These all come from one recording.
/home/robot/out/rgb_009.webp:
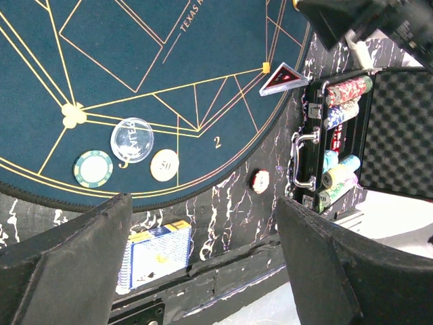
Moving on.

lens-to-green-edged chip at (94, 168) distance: 11.7 in.
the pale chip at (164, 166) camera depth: 14.1 in.
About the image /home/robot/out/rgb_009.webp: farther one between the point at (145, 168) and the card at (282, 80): The card at (282, 80).
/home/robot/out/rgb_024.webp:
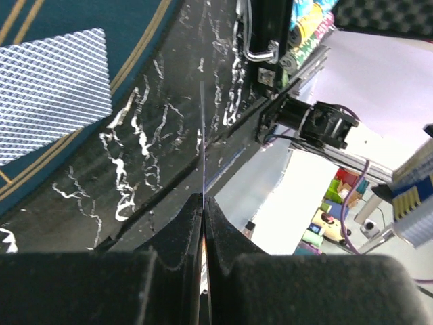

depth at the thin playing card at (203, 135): 15.5 in.
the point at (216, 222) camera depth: 4.1 in.
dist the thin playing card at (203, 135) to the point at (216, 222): 11.7 in.
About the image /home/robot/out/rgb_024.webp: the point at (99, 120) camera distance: 8.5 in.
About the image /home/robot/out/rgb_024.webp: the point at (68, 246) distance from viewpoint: 10.2 in.
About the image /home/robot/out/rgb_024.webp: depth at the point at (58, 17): 6.2 in.
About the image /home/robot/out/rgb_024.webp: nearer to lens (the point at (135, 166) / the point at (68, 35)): The point at (68, 35).
